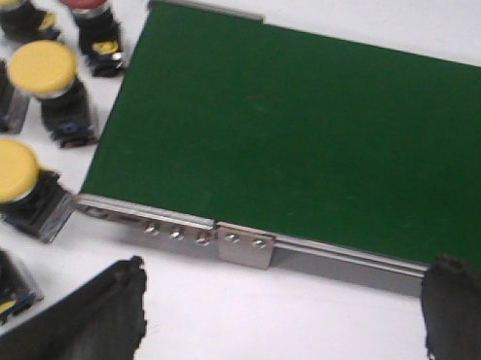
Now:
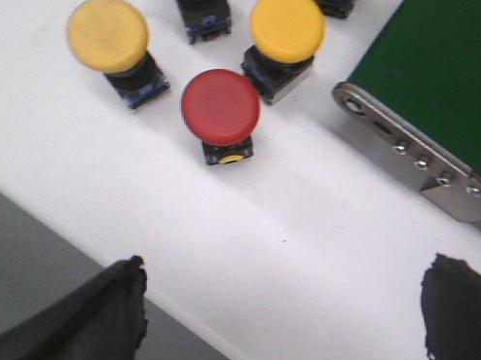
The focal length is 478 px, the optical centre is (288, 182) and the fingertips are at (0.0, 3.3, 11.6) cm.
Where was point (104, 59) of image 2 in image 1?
out of view
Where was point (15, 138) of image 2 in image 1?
out of view
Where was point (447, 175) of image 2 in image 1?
[202, 235]
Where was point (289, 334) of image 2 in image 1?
out of view
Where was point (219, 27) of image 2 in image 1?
out of view
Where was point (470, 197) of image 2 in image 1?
[234, 244]
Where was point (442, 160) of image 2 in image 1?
[184, 223]
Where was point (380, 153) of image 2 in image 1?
[167, 241]
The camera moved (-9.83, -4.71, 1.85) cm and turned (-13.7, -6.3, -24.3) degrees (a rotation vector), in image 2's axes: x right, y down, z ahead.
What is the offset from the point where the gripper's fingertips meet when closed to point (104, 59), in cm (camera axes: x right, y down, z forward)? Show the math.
Match in image 1: out of view, so can't triangulate
Depth ≈ 22.9 cm
Right of the camera = (x − centre x) × depth ÷ focal length = (104 − 288) × 22.9 ÷ 478 = -8.8 cm
Down from the camera = (y − centre y) × depth ÷ focal length = (59 − 182) × 22.9 ÷ 478 = -5.9 cm
Offset = (right, down, depth) − fingertips = (-8.8, -5.9, 22.9) − (0.0, 3.3, 11.6) = (-8.8, -9.2, 11.3) cm
Between the fingers? no
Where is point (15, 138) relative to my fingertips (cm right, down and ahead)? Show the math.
Match in image 1: out of view, so can't triangulate
Depth ≈ 29.1 cm
Right of the camera ≈ -16.4 cm
Down from the camera ≈ -2.6 cm
Offset = (right, down, depth) − fingertips = (-16.4, -2.6, 29.1) − (0.0, 3.3, 11.6) = (-16.4, -5.9, 17.5) cm
Between the fingers? no
